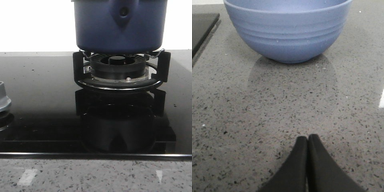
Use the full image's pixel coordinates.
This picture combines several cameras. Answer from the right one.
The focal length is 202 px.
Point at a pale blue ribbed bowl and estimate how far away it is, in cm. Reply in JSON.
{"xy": [287, 29], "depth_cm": 19.5}
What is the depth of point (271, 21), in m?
0.190
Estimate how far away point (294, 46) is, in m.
0.212
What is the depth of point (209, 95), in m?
0.208
